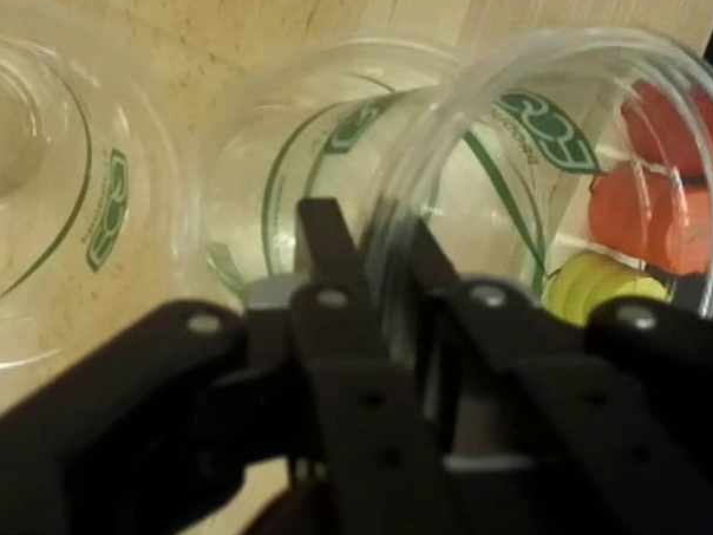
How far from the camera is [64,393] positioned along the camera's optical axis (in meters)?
0.100

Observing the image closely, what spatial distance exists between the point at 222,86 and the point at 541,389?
0.224m

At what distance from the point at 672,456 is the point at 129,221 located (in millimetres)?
239

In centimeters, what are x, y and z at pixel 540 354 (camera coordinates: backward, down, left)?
(-11.3, 1.1, -2.2)

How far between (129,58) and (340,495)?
0.234 m

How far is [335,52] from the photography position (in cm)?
31.8

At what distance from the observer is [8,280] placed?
0.288 meters

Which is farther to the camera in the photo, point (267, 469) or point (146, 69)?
point (267, 469)

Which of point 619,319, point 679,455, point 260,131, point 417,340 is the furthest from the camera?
point 260,131

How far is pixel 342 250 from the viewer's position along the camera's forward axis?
0.147 meters

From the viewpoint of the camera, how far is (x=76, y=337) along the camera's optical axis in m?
0.307

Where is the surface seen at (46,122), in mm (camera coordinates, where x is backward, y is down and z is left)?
(-277, -49, 103)

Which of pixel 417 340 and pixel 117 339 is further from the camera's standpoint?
pixel 417 340

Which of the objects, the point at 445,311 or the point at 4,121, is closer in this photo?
the point at 445,311

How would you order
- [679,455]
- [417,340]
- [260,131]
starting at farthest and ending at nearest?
[260,131] → [417,340] → [679,455]

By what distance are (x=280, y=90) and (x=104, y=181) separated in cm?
7.2

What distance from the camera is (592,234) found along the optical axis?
389mm

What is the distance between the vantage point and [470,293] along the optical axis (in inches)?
5.27

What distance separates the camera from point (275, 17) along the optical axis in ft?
0.995

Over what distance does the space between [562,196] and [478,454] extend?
10.74 inches

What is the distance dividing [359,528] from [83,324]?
250mm

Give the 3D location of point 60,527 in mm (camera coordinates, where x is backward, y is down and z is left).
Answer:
(-83, 26, 29)

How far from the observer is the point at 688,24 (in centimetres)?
39.1
